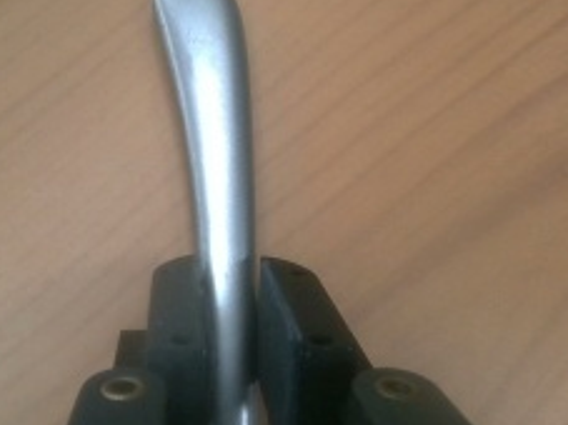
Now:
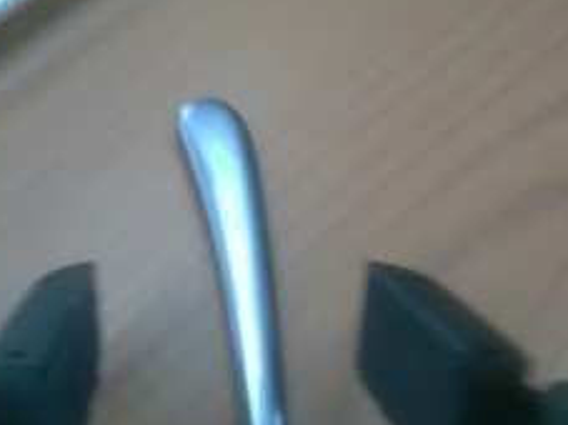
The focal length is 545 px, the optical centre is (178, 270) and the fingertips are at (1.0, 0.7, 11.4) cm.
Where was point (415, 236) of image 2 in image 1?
[445, 196]
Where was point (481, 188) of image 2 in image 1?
[527, 141]
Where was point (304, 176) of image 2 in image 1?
[321, 119]
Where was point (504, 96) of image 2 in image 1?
[563, 27]
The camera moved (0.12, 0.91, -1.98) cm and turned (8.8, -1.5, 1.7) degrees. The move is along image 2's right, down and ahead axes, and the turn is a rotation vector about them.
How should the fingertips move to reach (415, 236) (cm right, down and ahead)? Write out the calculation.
Same point in image 1: (445, 196)
Lens distortion: small
Without the rotation = (445, 196) rotated by (-8.8, 1.5, -1.7) degrees = (459, 272)
Parallax in x = 459 - 415 = 44 px
Pixels from centre = 459 - 178 = 281 px
Depth = (focal length · move right - pixels from centre · move ahead) / parallax = (545 · 0.12 - 281 · (-1.98)) / 44 = (65.4 - (-556.38)) / 44 = 621.78 / 44 = 14.1 cm
Right of the camera = (x - centre x) · depth / focal length = (415 - 178) · 14.1 / 545 = 6.1 cm
Down from the camera = (y - centre y) · depth / focal length = (236 - 270) · 14.1 / 545 = -0.9 cm
From the fingertips = (right, down, depth) - fingertips = (6.1, -0.9, 14.1) - (1.0, 0.7, 11.4) = (5.1, -1.6, 2.7) cm
Between the fingers? no
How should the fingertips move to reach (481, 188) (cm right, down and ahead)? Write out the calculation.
Same point in image 1: (527, 141)
Lens distortion: small
Without the rotation = (527, 141) rotated by (-8.8, 1.5, -1.7) degrees = (535, 215)
Parallax in x = 535 - 481 = 54 px
Pixels from centre = 535 - 178 = 357 px
Depth = (focal length · move right - pixels from centre · move ahead) / parallax = (545 · 0.12 - 357 · (-1.98)) / 54 = (65.4 - (-706.86)) / 54 = 772.26 / 54 = 14.3 cm
Right of the camera = (x - centre x) · depth / focal length = (481 - 178) · 14.3 / 545 = 8.0 cm
Down from the camera = (y - centre y) · depth / focal length = (188 - 270) · 14.3 / 545 = -2.2 cm
From the fingertips = (right, down, depth) - fingertips = (8.0, -2.2, 14.3) - (1.0, 0.7, 11.4) = (7.0, -2.9, 2.9) cm
Between the fingers? no
